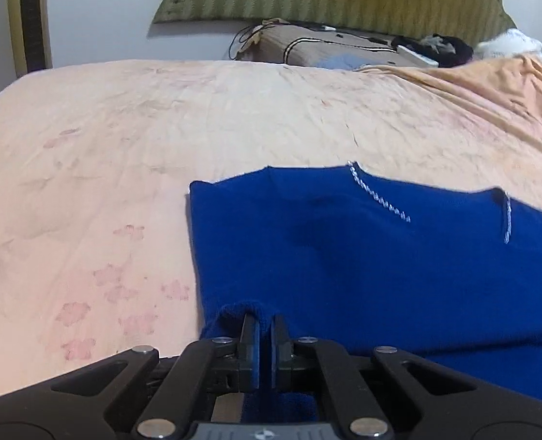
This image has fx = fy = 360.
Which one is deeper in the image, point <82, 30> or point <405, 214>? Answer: Point <82, 30> is the more distant one.
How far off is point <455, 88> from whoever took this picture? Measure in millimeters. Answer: Looks like 634 mm.
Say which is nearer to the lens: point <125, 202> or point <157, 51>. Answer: Point <125, 202> is the nearer one.
